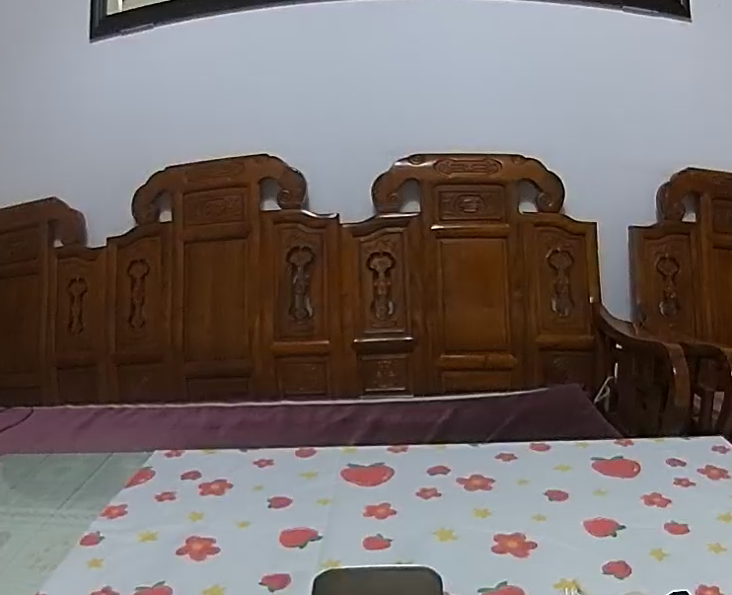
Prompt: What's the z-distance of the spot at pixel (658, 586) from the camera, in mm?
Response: About 543mm.

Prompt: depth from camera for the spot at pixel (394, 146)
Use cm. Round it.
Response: Close to 168cm.

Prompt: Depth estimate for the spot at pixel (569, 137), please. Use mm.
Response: 1631mm.

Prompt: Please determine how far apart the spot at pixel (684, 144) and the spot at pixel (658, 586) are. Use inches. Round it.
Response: Looks like 57in.

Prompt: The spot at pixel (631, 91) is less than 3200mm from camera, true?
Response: yes

